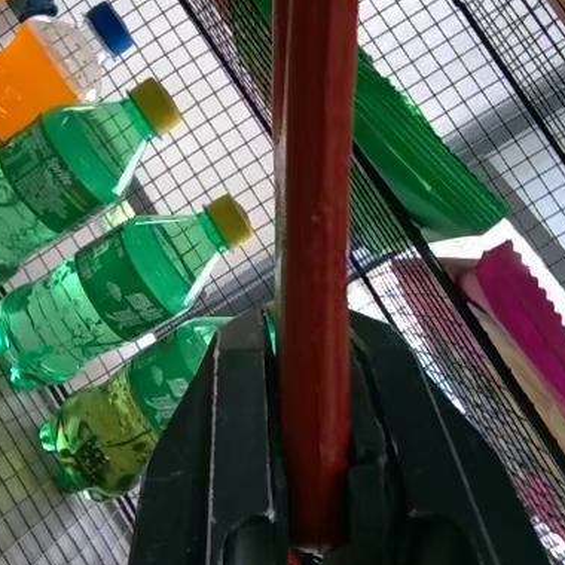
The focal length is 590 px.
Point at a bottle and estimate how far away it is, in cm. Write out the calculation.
Pixel: (66, 168)
Opposite edges: (12, 138), (76, 227)
Span in pixels = √((76 - 12)² + (227 - 138)²) = 110 px
Real span ≈ 5.4 cm
Depth = focal length × real span / span in pixels = 590 × 5.4 / 110 = 29.0 cm
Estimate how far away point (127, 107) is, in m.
0.311
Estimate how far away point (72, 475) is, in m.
0.309
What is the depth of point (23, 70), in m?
0.313
